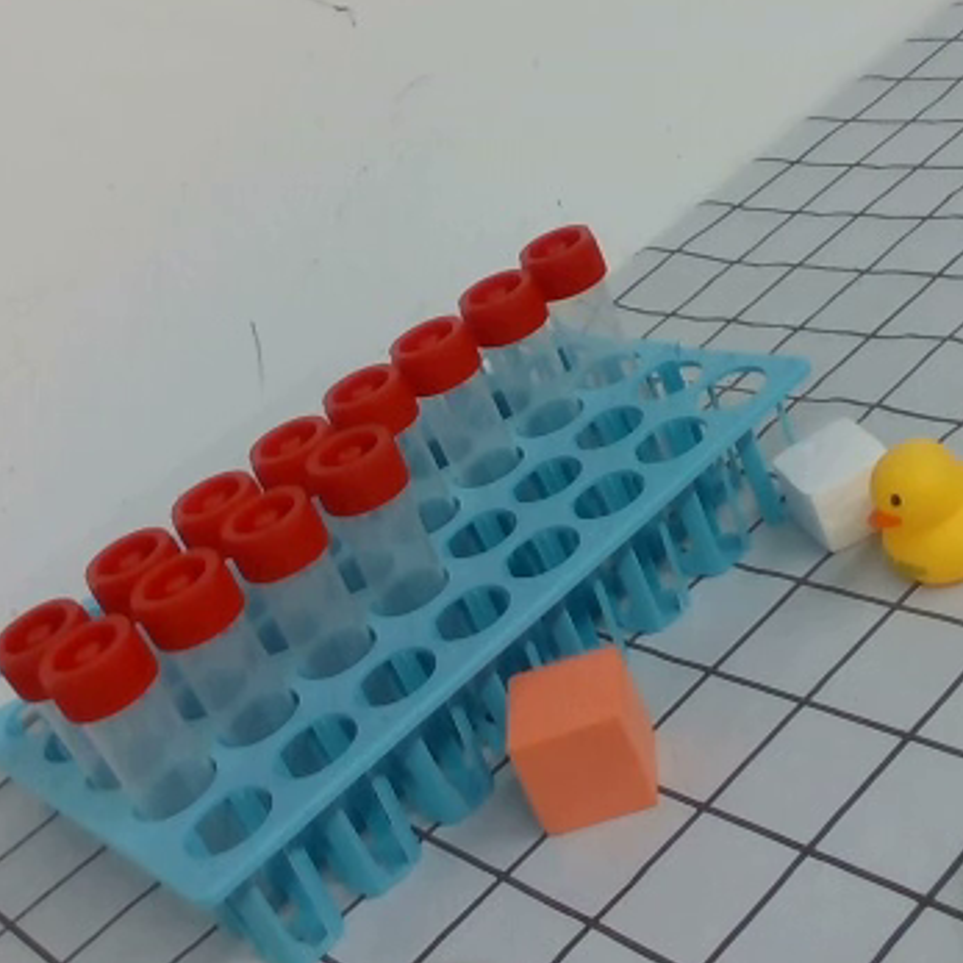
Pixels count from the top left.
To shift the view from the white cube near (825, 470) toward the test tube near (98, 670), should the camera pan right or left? left
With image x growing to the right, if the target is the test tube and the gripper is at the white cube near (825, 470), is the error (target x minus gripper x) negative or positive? negative
